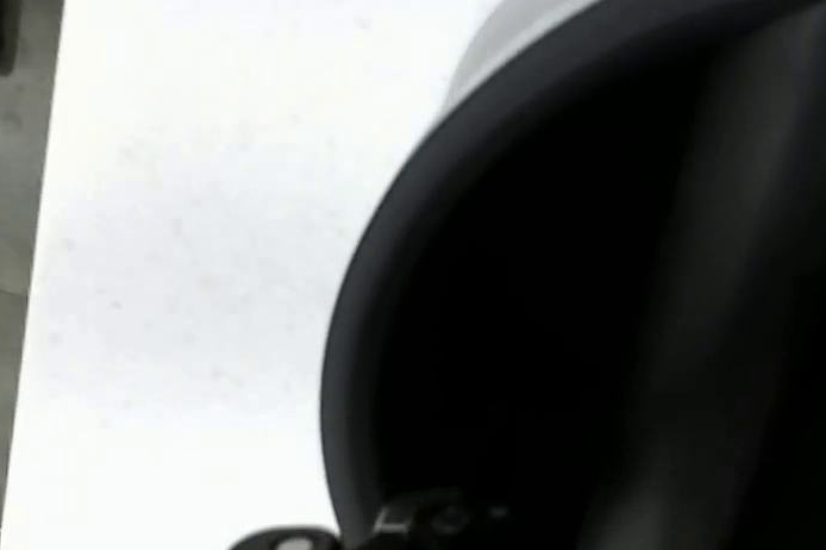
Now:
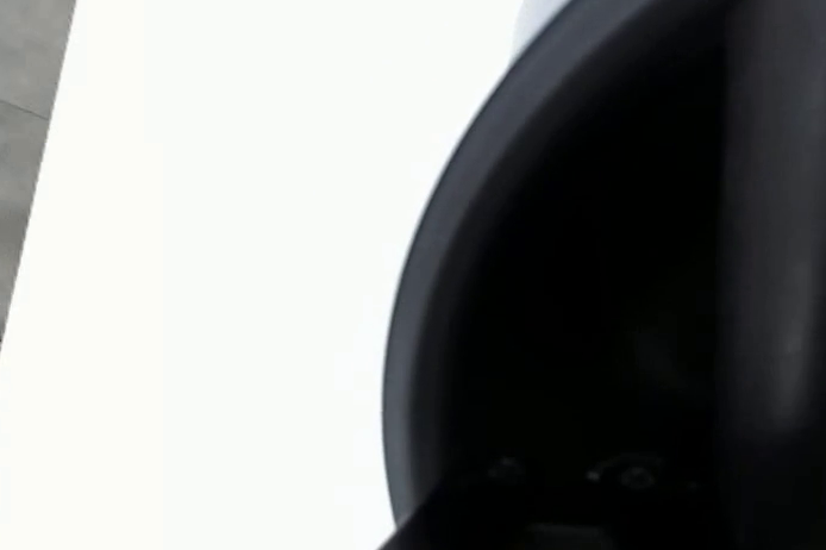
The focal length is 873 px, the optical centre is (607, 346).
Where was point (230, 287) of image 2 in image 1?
[245, 464]
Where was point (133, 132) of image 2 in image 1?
[120, 305]
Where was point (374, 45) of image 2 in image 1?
[378, 170]
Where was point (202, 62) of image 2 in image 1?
[189, 216]
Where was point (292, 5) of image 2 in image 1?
[281, 138]
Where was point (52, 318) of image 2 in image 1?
[50, 527]
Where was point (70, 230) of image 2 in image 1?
[61, 425]
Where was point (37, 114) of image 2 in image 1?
hidden
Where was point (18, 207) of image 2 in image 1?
hidden
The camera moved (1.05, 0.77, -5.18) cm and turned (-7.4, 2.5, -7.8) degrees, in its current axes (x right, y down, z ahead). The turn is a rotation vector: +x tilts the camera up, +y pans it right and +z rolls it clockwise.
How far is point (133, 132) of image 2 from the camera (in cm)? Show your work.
Same point in image 1: (120, 305)
Lens distortion: small
With the camera's turn undone = (120, 305) rotated by (7.4, -2.5, 7.8) degrees = (77, 116)
Shift in x = 77 - 133 = -56 px
Pixels from centre = 77 - 607 = -530 px
Depth = (focal length * move right - pixels from centre * move ahead) / shift = (873 * 1.05 - (-530) * (-5.18)) / (-56) = (916.65 - 2745.4) / (-56) = -1828.75 / (-56) = 32.7 cm
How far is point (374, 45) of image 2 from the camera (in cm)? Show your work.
Same point in image 1: (378, 170)
Lens distortion: small
With the camera's turn undone = (378, 170) rotated by (7.4, -2.5, 7.8) degrees = (363, 12)
Shift in y = 12 - 45 = -33 px
Pixels from centre = 12 - 346 = -334 px
Depth = (focal length * move down - pixels from centre * move ahead) / shift = (873 * 0.77 - (-334) * (-5.18)) / (-33) = (672.21 - 1730.12) / (-33) = -1057.91 / (-33) = 32.1 cm
